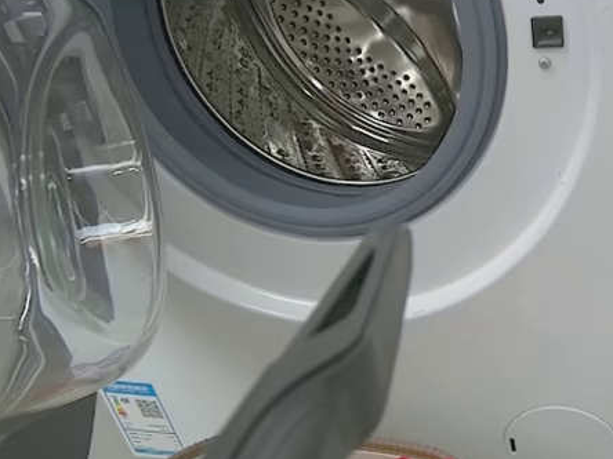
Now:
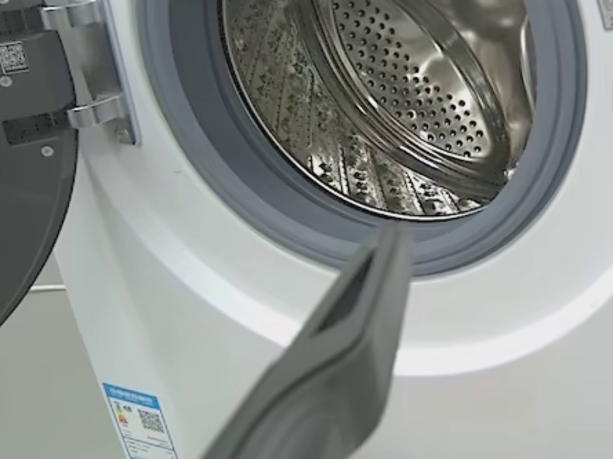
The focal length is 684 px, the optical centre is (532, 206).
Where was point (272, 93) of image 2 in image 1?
[222, 88]
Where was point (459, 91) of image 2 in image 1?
[403, 67]
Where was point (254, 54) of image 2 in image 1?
[199, 53]
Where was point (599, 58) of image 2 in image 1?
[512, 5]
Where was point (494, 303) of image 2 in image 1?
[453, 245]
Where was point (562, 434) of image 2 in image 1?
[530, 357]
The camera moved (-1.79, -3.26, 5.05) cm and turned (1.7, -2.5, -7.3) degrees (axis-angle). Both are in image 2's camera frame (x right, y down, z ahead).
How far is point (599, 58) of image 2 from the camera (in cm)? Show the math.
Same point in image 1: (512, 5)
Lens distortion: small
Corrected for the turn = (512, 5) rotated by (-1.7, 2.5, 7.3) degrees = (566, 28)
Disparity in x = 566 - 599 = -33 px
Pixels from centre = 566 - 532 = 34 px
Depth = (focal length × move right - pixels from centre × move ahead) / disparity = (684 × (-1.79) - 34 × 5.05) / (-33) = (-1224.36 - 171.7) / (-33) = -1396.06 / (-33) = 42.3 cm
